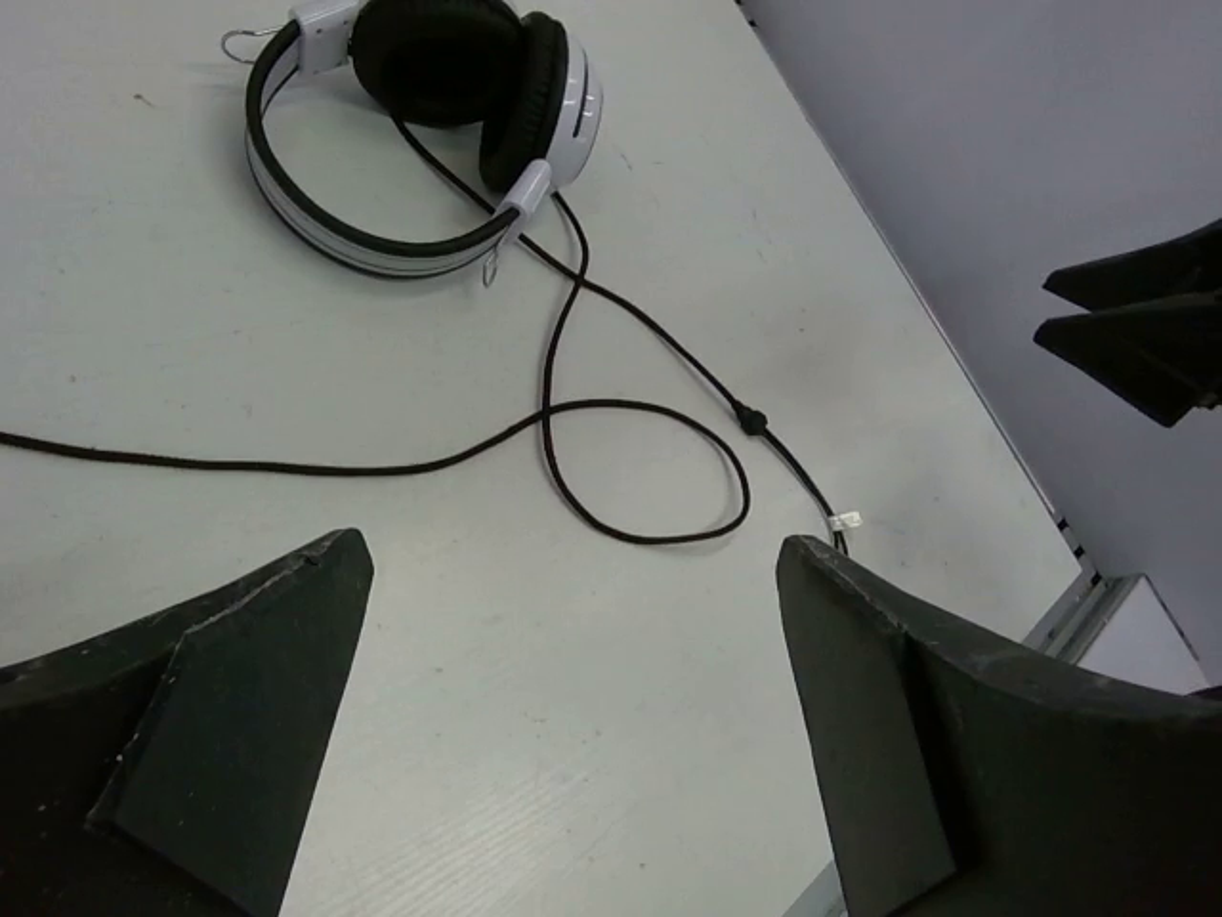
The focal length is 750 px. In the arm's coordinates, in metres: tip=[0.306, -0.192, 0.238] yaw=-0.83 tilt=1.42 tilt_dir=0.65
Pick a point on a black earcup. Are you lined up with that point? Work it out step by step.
Black earcup: at (434, 62)
Going straight down, the gripper lands at: (323, 721)
Gap right in the image ≈ -0.016 m (measured parallel to the ground, though from here the point appears right of the landing spot)
Gap up in the image ≈ 0.353 m
Image right, in the arm's axes = (cos(yaw), sin(yaw)) = (cos(-0.83), sin(-0.83)) = (0.675, -0.738)
Image up, in the arm's axes = (-sin(yaw), cos(yaw)) = (0.738, 0.675)
Move = gap right × image right + gap up × image up = -0.016 × (0.675, -0.738) + 0.353 × (0.738, 0.675) = (0.250, 0.250) m
Goal = tip + move = (0.306, -0.192) + (0.250, 0.250) = (0.556, 0.058) m
Length of the move = √(0.250² + 0.250²) = 0.354 m
Lined up (within 0.02 m)? 0.354 ≥ 0.02, so no
